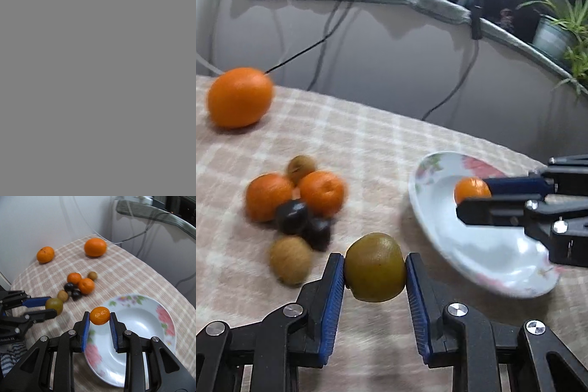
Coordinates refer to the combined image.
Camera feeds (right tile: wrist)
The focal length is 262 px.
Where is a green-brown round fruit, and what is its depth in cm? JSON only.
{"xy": [375, 266], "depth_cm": 11.3}
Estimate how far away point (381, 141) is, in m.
0.31
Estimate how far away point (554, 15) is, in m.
0.45
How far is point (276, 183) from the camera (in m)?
0.18
